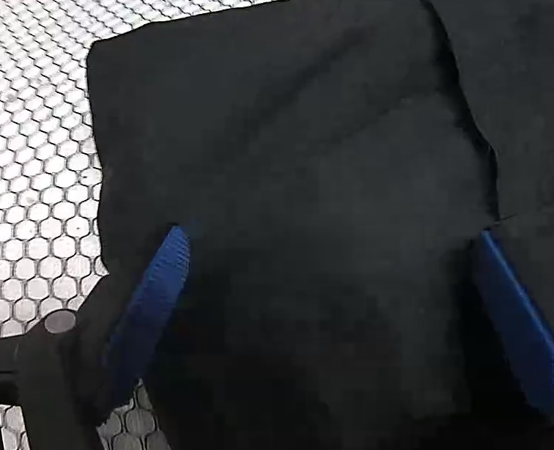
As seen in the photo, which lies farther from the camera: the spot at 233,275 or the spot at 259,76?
The spot at 259,76.
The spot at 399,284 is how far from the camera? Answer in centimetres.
Approx. 13.4 centimeters.
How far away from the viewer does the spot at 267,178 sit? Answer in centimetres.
Approx. 15.6 centimeters.
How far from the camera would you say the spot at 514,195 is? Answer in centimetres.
Approx. 14.5 centimeters.
